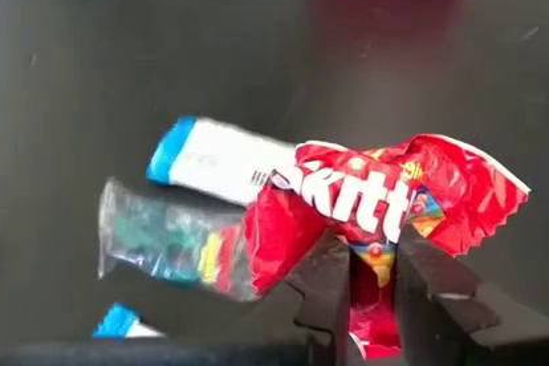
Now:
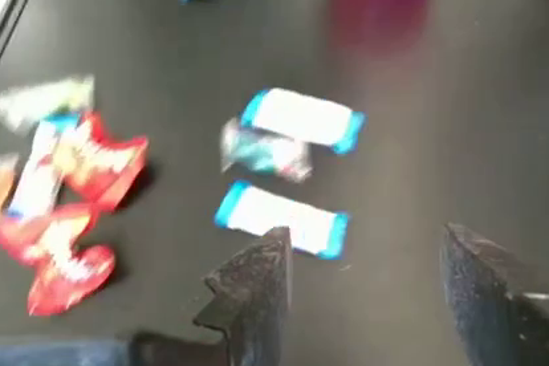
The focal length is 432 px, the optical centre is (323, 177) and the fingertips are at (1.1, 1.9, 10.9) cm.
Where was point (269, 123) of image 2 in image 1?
[198, 179]
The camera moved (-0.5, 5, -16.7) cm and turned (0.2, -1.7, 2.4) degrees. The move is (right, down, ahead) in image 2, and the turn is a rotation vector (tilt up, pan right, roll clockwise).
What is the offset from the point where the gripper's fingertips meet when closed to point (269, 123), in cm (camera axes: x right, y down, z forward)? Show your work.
Same point in image 1: (198, 179)
Lens distortion: small
With the camera's turn undone = (198, 179) rotated by (-0.2, 1.7, -2.4) degrees = (212, 185)
Parallax in y = 185 - 123 = 62 px
Pixels from centre = 185 - 177 = 8 px
Depth = (focal length × move down - pixels from centre × move ahead) / parallax = (432 × 5 - 8 × (-16.7)) / 62 = (2160 - (-133.6)) / 62 = 2293.6 / 62 = 37.0 cm
Right of the camera = (x - centre x) × depth / focal length = (269 - 323) × 37.0 / 432 = -4.6 cm
Down from the camera = (y - centre y) × depth / focal length = (123 - 177) × 37.0 / 432 = -4.6 cm
From the fingertips = (right, down, depth) - fingertips = (-4.6, -4.6, 37.0) - (1.1, 1.9, 10.9) = (-5.7, -6.5, 26.1) cm
Would the fingertips close on that exact spot? no
